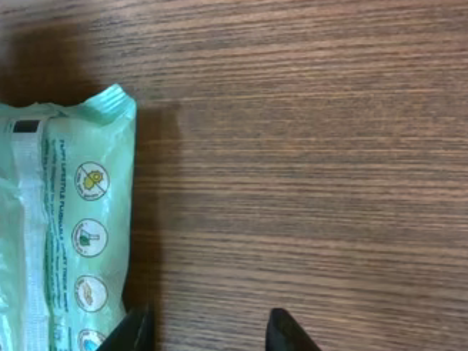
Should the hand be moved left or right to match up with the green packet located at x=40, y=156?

Should be left.

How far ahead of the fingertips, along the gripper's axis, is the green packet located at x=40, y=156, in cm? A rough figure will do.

It's 7 centimeters.

